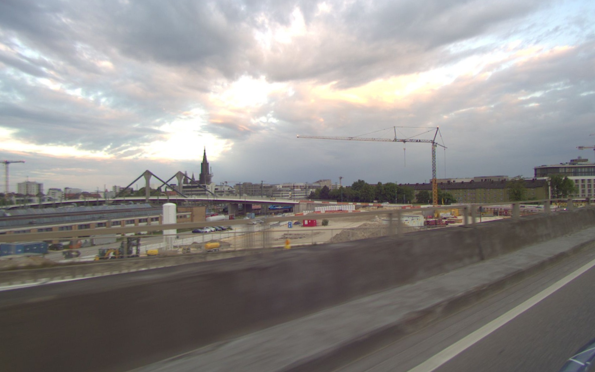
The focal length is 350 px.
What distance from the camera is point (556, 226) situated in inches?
360

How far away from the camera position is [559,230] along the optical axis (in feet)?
30.1

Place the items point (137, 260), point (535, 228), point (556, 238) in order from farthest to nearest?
point (137, 260) > point (556, 238) > point (535, 228)

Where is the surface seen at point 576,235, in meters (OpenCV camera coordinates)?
(7.55, 1.27, 9.40)

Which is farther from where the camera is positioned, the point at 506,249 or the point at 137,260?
the point at 137,260

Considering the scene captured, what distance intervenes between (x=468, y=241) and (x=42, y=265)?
183ft

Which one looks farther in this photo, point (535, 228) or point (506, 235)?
point (535, 228)

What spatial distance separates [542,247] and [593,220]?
6057 millimetres

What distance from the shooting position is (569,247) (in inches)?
303

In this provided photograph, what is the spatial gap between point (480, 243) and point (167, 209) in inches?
2580

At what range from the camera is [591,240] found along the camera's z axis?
28.8 ft

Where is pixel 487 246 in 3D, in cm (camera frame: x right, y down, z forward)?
(348, 106, 639)

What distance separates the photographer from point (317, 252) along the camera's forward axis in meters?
20.2

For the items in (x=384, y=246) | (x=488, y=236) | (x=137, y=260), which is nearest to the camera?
(x=488, y=236)

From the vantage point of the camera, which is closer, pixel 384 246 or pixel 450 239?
pixel 450 239

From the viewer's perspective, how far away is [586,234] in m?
9.48

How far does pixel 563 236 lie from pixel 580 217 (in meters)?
2.30

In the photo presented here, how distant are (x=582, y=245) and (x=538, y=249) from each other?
1.76 m

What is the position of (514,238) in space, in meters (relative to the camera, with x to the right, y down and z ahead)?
(4.53, 1.06, 7.26)

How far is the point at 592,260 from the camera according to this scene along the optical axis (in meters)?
7.07

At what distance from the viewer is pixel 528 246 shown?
7.61 meters

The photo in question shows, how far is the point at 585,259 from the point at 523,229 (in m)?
1.22

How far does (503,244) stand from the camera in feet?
22.2
